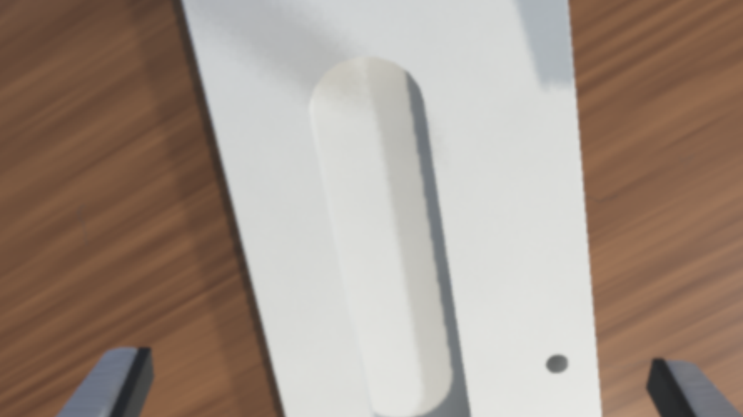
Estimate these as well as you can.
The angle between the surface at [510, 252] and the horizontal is 0 deg.
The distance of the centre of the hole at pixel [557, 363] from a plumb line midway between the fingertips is 40 millimetres.
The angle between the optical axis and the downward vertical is 24 deg.
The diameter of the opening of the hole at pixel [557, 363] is 5 millimetres.
